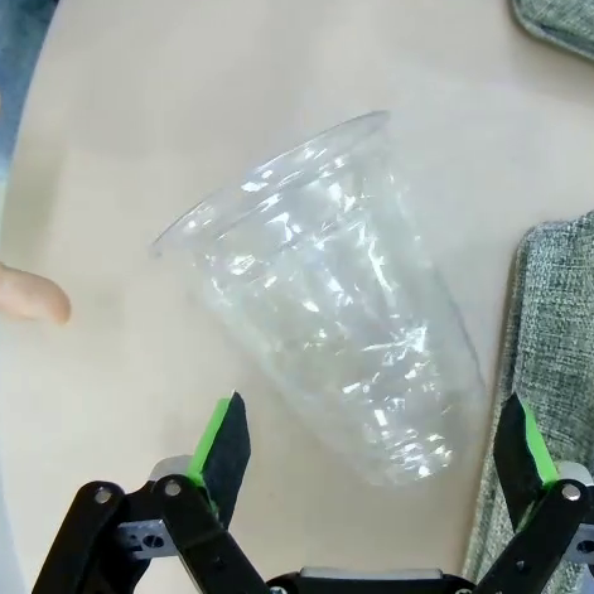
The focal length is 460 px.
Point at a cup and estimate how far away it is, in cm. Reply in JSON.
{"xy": [320, 343], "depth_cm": 19.1}
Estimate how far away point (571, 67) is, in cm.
19.0
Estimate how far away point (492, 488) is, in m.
0.18
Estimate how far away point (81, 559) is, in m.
0.07
